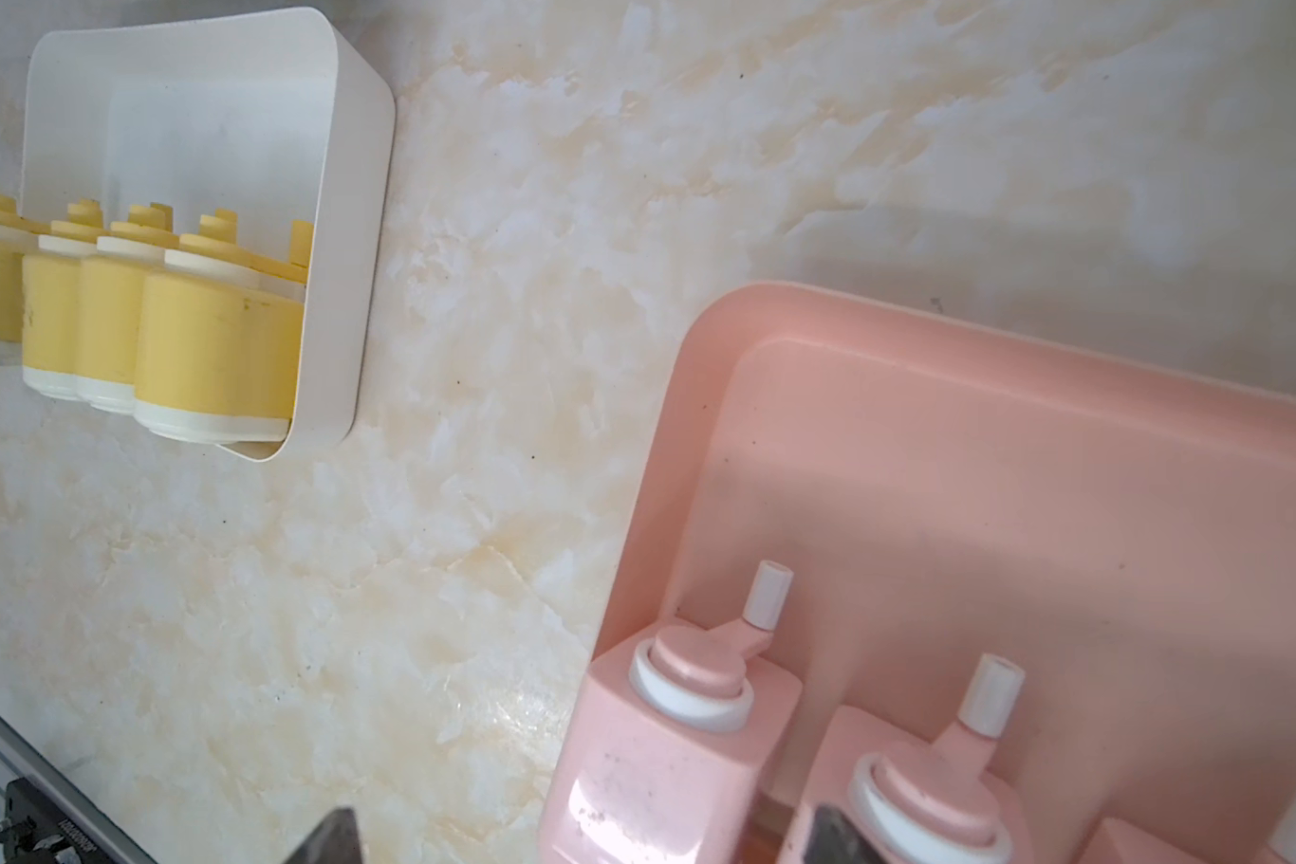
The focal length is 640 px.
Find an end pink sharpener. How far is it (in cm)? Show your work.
Location: (681, 718)
Endpoints: (576, 704), (761, 778)
Apparent span = √((761 − 576)² + (778 − 704)²) = 199 px
True span ≈ 5.2 cm
Distance from the camera = focal length × true span / apparent span = 640 × 5.2 / 199 = 16.7 cm
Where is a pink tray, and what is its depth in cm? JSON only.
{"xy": [1231, 560], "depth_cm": 17.1}
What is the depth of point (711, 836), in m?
0.162
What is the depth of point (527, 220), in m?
0.270
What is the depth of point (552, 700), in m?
0.275
